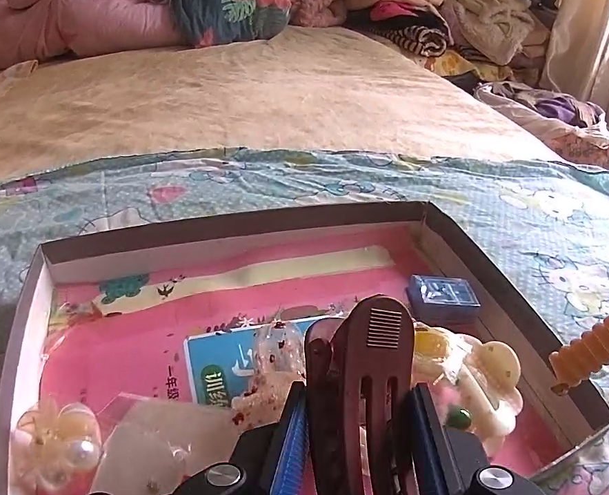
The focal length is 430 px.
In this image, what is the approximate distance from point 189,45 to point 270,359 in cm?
105.5

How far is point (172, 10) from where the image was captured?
0.980 metres

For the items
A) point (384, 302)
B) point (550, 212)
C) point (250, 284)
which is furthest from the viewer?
point (550, 212)

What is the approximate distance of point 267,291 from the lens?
0.936ft

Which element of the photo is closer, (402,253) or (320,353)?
(320,353)

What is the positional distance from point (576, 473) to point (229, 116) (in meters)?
0.553

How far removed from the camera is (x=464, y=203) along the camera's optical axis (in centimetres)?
41.9

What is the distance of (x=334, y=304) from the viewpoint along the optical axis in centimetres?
27.9

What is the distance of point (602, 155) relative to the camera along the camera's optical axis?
46.02 inches

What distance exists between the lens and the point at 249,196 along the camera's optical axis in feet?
1.284

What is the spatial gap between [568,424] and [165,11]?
119.9cm

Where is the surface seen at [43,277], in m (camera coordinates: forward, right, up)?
(0.250, -0.179, -0.015)

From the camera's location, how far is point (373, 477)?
0.314ft

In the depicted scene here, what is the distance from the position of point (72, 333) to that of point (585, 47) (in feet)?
6.522

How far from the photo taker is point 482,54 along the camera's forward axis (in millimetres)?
1504

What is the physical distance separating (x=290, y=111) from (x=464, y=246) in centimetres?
38.6

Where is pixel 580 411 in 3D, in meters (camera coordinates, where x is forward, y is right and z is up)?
(0.191, 0.156, -0.091)

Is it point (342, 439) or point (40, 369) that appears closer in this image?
point (342, 439)

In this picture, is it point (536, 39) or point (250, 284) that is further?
point (536, 39)

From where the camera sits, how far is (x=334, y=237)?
1.063 ft

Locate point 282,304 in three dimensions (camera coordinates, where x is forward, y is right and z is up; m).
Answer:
(0.276, -0.015, -0.037)

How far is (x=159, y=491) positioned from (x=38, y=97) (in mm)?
783

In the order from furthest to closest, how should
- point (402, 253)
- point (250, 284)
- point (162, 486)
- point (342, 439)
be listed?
point (402, 253), point (250, 284), point (162, 486), point (342, 439)
